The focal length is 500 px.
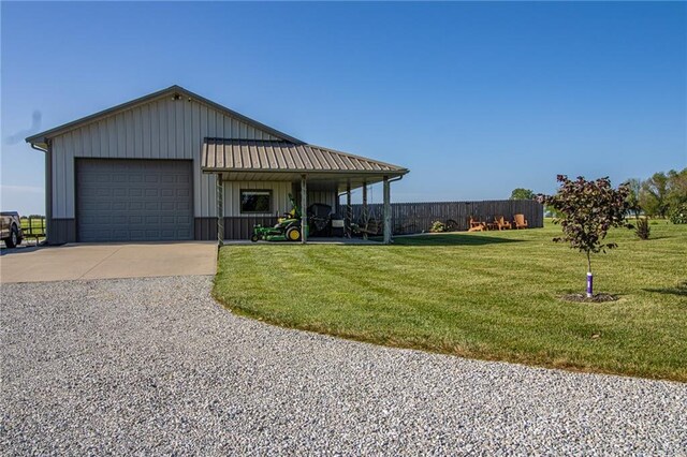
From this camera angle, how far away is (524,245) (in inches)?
609

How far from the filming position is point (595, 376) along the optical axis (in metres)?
3.95

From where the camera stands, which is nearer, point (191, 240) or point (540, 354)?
point (540, 354)

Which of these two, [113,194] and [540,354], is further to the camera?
[113,194]

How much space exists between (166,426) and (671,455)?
2.91m

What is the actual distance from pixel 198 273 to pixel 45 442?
23.7 ft

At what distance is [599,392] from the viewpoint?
362 cm

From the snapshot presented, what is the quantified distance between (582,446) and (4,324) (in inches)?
245

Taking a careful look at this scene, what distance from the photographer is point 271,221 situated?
1867 cm

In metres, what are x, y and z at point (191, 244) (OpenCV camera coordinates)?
(-4.97, 0.51, 16.47)

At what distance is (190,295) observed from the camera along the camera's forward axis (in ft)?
25.3

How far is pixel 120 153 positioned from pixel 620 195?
1589cm

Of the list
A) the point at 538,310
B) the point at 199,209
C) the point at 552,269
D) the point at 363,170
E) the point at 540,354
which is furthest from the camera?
the point at 199,209

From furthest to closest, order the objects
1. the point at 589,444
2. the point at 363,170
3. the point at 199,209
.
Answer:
the point at 199,209 → the point at 363,170 → the point at 589,444

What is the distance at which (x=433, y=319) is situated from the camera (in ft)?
18.9

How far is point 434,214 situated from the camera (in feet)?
84.0

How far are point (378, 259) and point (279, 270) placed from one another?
9.50ft

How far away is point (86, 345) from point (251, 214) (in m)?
13.7

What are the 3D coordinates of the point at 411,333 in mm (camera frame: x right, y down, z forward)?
(699, 1073, 5164)

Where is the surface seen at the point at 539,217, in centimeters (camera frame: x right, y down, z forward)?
(1106, -64, 2842)

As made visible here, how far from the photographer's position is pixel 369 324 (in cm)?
553

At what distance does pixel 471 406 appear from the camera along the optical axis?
3404 mm

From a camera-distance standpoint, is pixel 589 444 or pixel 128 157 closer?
pixel 589 444
